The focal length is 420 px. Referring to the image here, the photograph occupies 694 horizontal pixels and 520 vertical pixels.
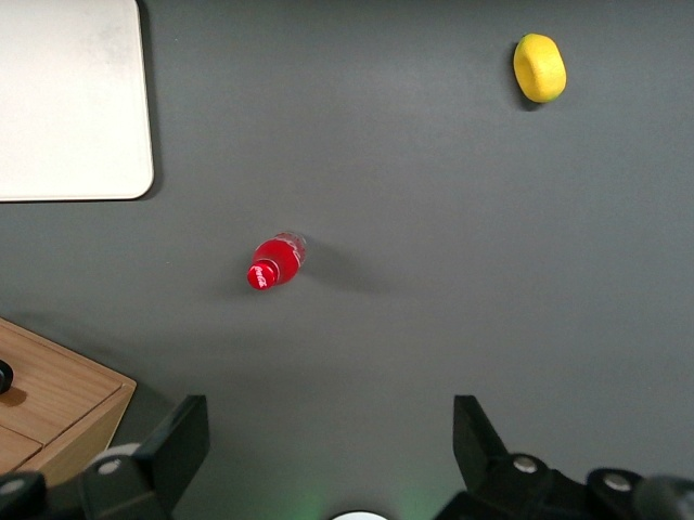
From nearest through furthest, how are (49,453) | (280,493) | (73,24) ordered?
(49,453), (73,24), (280,493)

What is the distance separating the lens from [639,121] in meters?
0.566

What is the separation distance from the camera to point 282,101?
552 mm

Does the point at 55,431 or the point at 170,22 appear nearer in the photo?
the point at 55,431

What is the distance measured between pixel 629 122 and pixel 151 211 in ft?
2.186

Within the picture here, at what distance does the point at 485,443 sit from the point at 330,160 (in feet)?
1.635

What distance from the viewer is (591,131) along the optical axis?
1.859 feet

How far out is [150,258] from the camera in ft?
1.904

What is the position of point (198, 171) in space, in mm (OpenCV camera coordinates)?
(-207, -121, 564)

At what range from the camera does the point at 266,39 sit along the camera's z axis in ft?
1.770

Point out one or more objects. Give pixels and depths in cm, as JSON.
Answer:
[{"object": "cabinet", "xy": [54, 401], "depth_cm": 50.7}]

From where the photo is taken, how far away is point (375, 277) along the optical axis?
1.943 feet

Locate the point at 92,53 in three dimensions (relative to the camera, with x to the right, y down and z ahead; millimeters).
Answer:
(-337, -269, 537)

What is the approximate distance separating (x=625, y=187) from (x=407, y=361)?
393 millimetres

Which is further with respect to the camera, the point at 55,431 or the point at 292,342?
the point at 292,342

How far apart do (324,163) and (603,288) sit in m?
0.440

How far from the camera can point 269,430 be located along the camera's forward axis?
624 mm

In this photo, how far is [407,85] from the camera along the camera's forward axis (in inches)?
21.72
